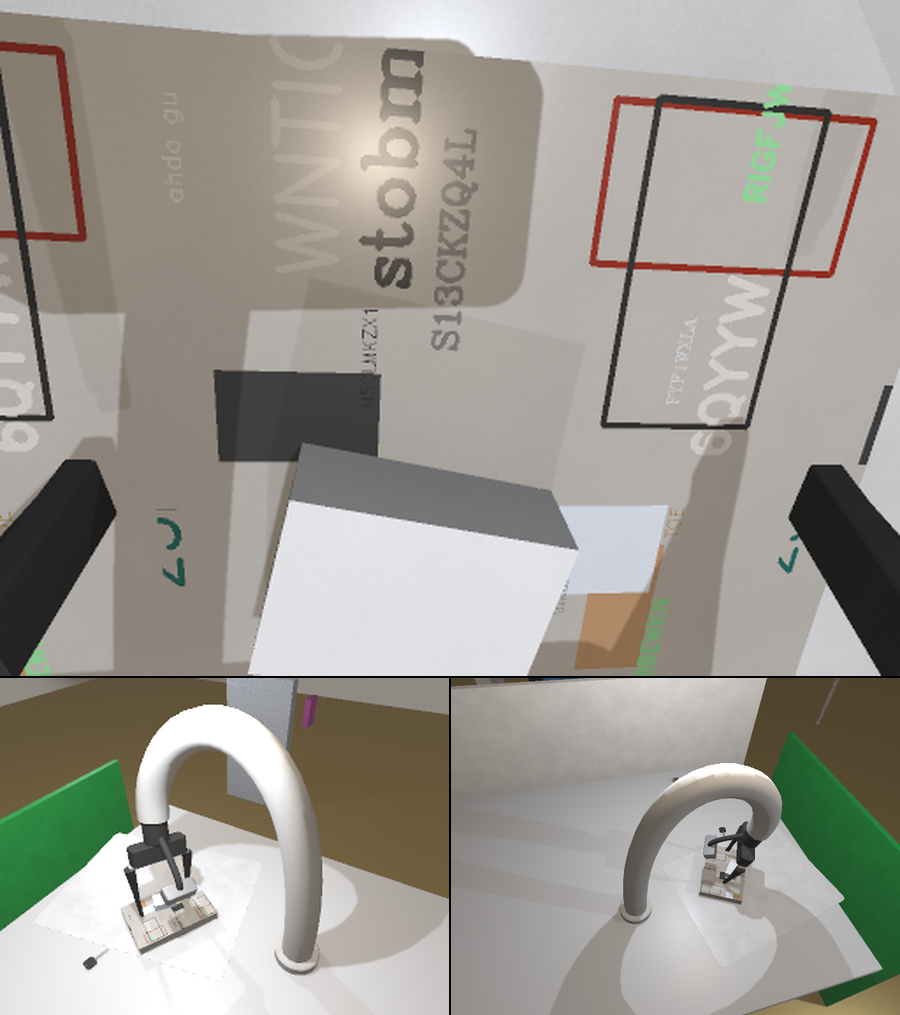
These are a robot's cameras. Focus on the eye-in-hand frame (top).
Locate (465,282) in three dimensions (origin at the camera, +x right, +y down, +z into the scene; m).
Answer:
(0.002, -0.009, 0.102)

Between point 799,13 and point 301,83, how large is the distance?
0.094m

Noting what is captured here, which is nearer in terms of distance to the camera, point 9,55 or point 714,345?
point 9,55

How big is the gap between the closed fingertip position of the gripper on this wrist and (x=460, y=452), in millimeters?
17

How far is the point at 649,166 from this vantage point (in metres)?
0.099

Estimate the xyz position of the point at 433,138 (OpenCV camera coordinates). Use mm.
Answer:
(-3, -31, 94)

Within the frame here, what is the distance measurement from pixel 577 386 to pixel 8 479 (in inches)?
3.93

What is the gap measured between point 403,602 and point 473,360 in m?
0.042

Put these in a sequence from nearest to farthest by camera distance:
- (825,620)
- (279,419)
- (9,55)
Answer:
1. (9,55)
2. (279,419)
3. (825,620)

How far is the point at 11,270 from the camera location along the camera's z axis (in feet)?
0.306

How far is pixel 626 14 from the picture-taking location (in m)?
0.112

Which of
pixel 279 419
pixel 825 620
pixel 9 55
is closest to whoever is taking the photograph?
pixel 9 55

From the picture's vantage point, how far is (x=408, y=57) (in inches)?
3.53

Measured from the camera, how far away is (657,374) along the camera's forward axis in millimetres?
112

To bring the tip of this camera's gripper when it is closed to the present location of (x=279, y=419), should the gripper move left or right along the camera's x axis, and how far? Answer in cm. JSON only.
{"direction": "left", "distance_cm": 3.0}

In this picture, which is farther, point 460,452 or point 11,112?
point 460,452

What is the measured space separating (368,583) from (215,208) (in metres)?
0.064

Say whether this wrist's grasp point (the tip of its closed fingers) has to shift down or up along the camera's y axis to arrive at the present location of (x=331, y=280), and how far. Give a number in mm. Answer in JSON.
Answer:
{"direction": "up", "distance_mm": 33}

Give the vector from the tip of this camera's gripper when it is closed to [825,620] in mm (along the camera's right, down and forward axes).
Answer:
(104, 55, 74)

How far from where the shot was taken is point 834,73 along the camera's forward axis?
0.394ft

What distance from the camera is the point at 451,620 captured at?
0.340 feet

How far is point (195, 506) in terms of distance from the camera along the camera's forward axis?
0.110 metres

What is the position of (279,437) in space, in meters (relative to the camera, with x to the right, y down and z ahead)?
(-0.030, 0.017, 0.108)

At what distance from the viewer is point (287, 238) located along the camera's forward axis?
96 millimetres

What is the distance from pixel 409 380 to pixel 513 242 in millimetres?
30

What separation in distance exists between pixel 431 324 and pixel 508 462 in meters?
0.031
